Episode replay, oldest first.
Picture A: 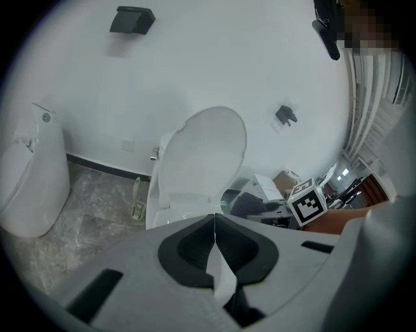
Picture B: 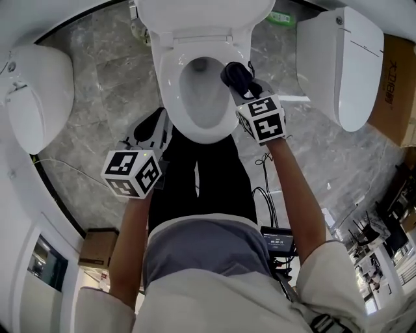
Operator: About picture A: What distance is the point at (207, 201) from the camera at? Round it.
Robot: The point at (207, 201) sits about 50 centimeters away.
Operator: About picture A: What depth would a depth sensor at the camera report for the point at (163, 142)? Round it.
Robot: It's about 34 centimeters away.
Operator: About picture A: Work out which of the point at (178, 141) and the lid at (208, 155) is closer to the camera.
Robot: The point at (178, 141).
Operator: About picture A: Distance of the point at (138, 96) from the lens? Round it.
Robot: It's roughly 39 centimeters from the lens.
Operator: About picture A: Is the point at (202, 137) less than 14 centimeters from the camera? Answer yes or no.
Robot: no
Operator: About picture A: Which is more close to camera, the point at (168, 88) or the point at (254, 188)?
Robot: Going with the point at (168, 88).
